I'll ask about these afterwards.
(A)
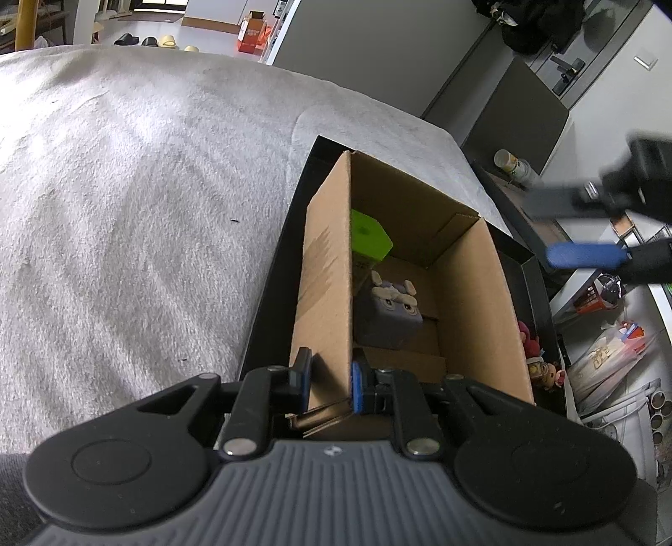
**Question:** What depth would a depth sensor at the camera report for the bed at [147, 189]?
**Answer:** 9 inches

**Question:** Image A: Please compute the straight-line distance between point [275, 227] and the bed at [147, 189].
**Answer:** 5 inches

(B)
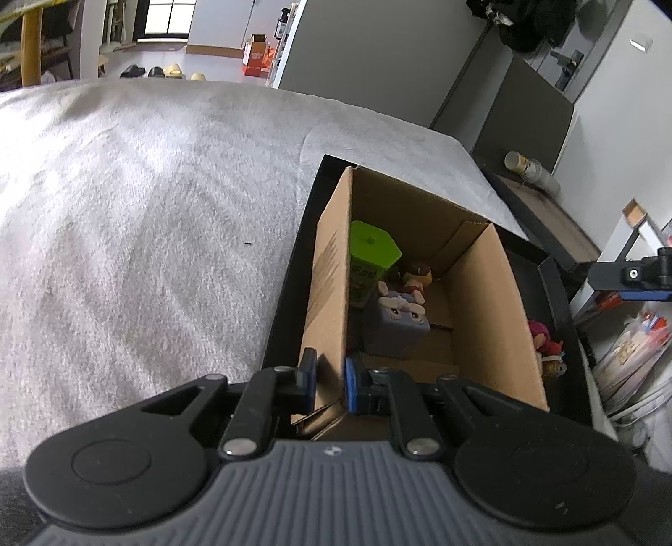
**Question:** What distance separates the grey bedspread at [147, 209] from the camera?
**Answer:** 10 inches

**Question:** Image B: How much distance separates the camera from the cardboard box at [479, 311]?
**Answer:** 9 inches

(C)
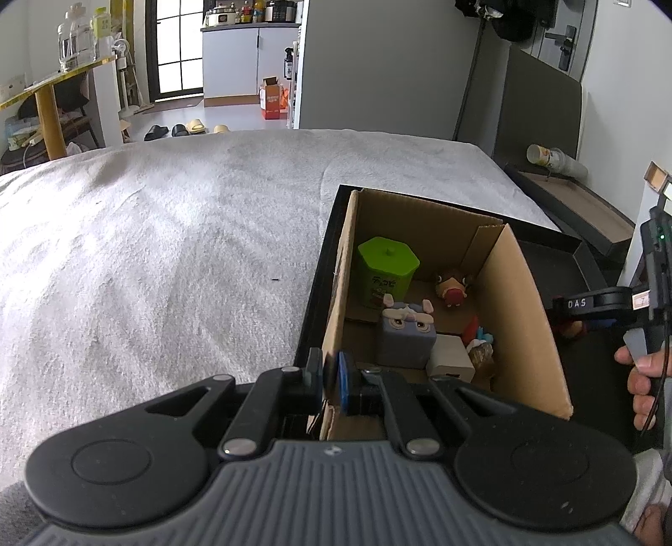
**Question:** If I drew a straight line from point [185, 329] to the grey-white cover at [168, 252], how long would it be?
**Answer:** 5 inches

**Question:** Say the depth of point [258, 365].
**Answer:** 9 inches

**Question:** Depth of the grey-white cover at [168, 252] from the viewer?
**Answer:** 13 inches

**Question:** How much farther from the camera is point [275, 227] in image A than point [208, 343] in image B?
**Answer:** 2 inches

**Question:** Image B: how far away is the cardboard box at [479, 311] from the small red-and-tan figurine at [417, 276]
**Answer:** 2 inches

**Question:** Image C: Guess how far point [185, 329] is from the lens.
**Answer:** 10 inches

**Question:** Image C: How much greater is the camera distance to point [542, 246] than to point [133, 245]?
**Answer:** 3 inches

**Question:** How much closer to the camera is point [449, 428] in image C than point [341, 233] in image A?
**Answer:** 4 inches

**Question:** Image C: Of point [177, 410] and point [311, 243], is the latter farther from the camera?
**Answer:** yep

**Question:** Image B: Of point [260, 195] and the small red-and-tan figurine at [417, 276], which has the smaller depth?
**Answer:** the small red-and-tan figurine at [417, 276]

